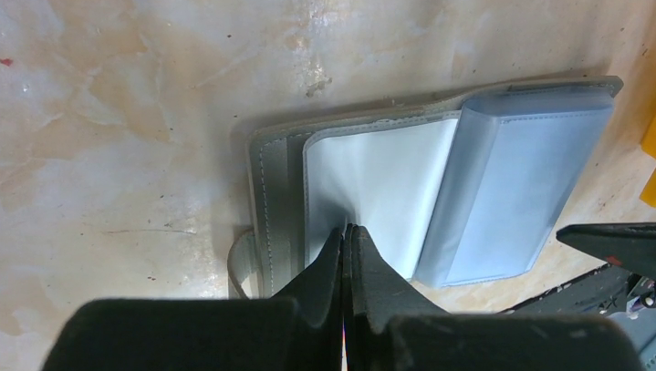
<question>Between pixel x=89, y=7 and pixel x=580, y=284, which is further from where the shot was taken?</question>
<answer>That would be pixel x=580, y=284.</answer>
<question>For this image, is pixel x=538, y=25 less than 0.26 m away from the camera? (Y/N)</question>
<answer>Y</answer>
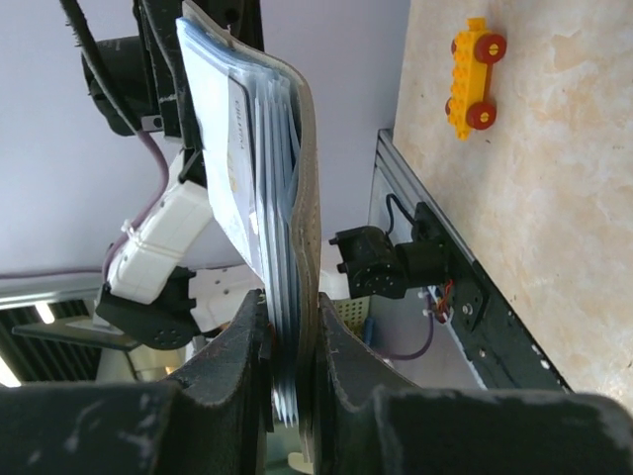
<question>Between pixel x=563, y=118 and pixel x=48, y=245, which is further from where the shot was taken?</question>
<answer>That would be pixel x=48, y=245.</answer>
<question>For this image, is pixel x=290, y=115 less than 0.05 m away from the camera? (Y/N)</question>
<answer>N</answer>
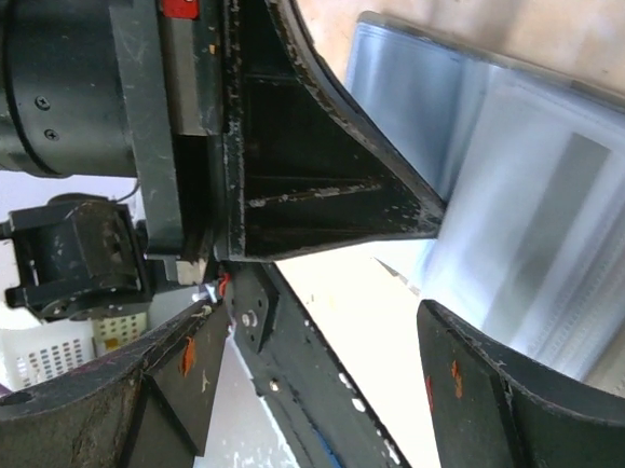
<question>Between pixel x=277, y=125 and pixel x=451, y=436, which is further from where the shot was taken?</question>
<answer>That would be pixel x=277, y=125.</answer>
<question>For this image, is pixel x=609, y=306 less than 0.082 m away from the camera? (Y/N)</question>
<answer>N</answer>
